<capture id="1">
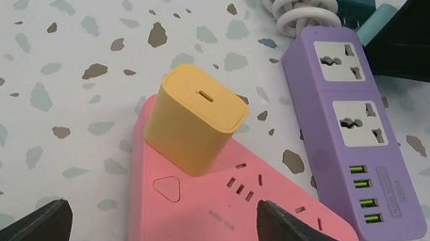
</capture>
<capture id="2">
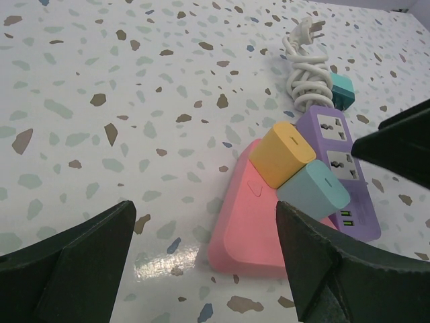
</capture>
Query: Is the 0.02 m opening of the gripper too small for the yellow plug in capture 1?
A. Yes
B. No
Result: A
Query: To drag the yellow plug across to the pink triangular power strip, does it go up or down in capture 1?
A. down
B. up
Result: A
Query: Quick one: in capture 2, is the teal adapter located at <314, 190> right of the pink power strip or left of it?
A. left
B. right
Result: B
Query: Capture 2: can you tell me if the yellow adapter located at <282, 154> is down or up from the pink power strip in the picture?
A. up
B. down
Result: A
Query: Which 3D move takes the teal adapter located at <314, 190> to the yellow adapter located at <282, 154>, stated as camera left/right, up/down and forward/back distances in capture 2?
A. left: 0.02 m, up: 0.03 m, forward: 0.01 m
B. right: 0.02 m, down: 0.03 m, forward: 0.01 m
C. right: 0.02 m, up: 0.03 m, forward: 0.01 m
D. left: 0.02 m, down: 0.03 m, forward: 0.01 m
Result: A
